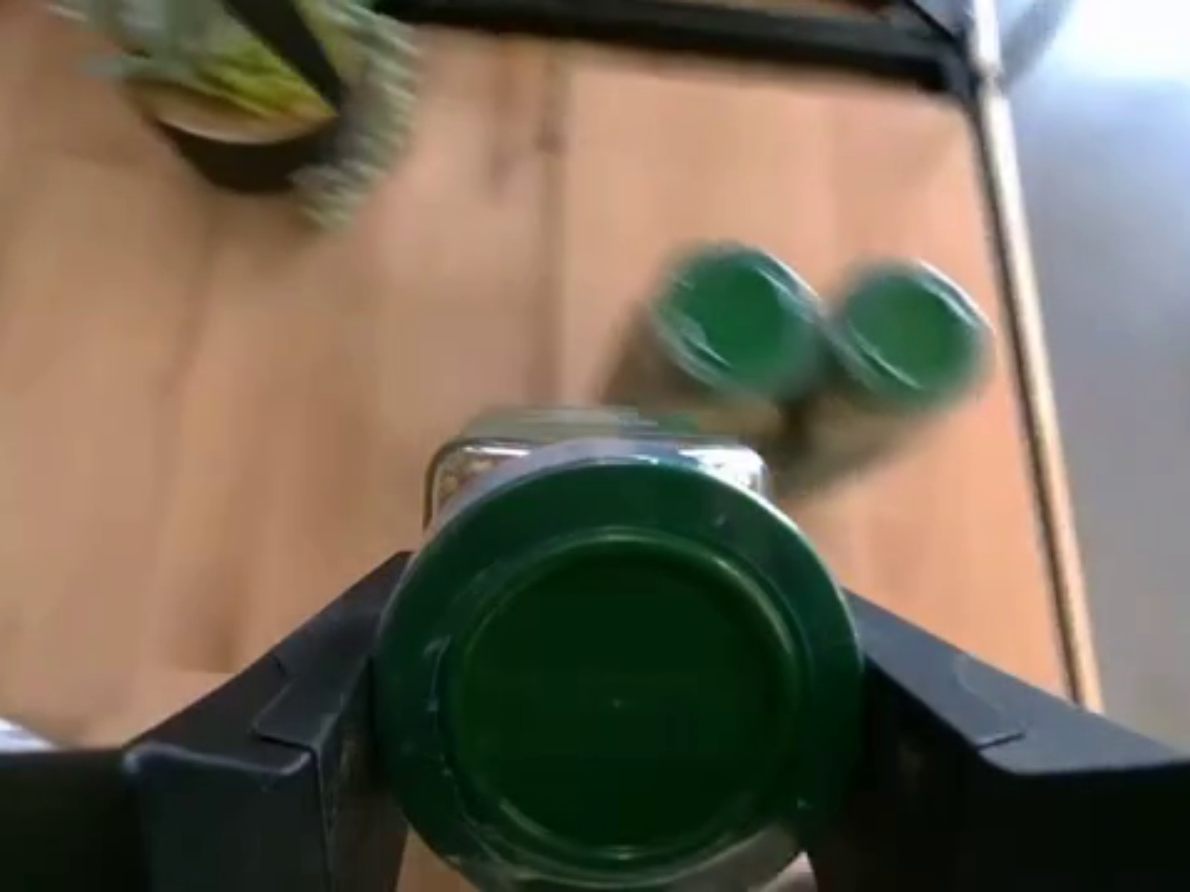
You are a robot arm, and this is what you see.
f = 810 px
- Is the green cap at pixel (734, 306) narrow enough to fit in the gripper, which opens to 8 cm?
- yes
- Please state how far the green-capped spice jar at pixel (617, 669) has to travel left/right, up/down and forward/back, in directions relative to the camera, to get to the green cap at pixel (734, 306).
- 5.0 cm to the right, 5.7 cm up, 14.4 cm forward
